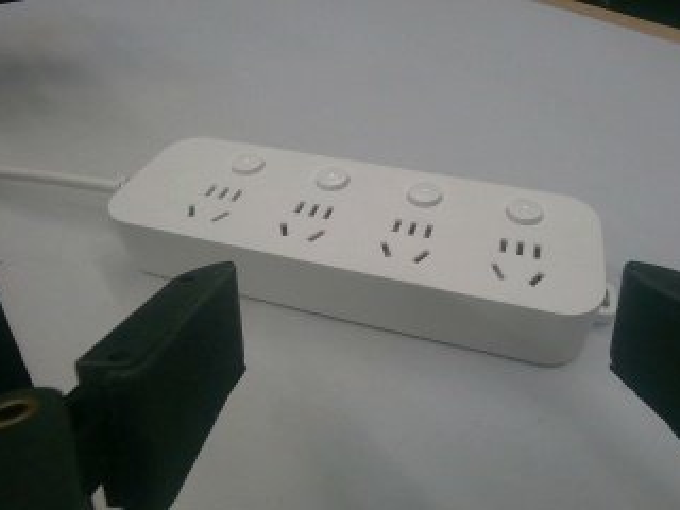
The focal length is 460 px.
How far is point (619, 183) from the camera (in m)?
0.263
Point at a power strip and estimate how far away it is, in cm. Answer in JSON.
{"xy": [447, 260], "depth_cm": 17.1}
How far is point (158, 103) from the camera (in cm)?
32.7
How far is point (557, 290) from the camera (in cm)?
16.0
